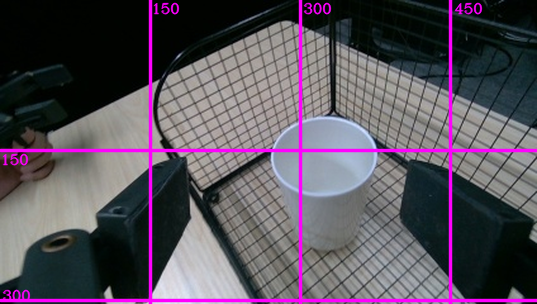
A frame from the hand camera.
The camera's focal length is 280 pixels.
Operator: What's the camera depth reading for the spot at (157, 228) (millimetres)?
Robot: 72 mm
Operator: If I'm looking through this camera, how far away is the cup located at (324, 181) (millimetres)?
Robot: 257 mm
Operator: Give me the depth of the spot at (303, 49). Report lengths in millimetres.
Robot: 498 mm
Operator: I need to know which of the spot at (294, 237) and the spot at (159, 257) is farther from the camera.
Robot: The spot at (294, 237)
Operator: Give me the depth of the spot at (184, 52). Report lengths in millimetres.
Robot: 221 mm
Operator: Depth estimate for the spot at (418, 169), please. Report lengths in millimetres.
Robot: 88 mm
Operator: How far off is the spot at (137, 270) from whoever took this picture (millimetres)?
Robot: 63 mm
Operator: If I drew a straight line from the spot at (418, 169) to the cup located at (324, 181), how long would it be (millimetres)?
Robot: 170 mm
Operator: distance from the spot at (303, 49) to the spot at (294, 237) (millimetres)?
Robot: 357 mm
